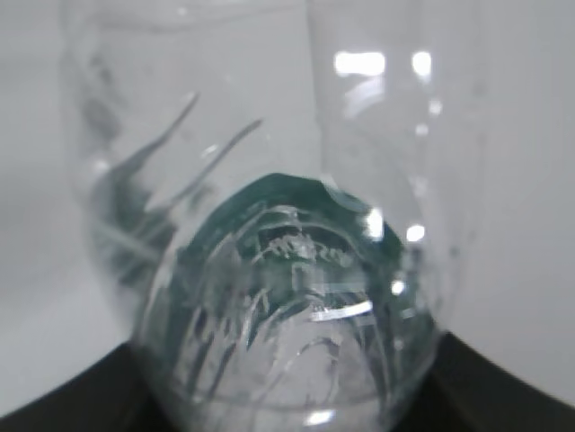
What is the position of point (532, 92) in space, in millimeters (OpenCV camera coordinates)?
(174, -78, 320)

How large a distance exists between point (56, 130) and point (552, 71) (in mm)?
343

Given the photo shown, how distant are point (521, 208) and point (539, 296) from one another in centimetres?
5.9

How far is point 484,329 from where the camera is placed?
0.938 feet

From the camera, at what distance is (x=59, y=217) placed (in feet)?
0.949

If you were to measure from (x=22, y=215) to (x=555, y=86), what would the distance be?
36.6 cm

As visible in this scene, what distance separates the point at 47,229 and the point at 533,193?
32.3 cm

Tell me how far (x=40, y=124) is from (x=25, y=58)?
0.128ft

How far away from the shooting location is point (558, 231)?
0.299 m

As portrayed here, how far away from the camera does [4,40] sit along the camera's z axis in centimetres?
25.6

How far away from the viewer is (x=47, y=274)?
0.285 meters

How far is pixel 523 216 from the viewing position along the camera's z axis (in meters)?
0.303

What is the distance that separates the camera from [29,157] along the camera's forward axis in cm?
27.0

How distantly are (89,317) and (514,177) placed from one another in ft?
1.022

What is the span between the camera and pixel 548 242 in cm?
29.9

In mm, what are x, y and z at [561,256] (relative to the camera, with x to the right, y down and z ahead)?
(180, 37, 296)

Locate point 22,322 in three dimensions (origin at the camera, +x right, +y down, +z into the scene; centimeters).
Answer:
(-16.4, 7.5, 27.2)

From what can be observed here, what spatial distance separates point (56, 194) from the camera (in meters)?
0.286
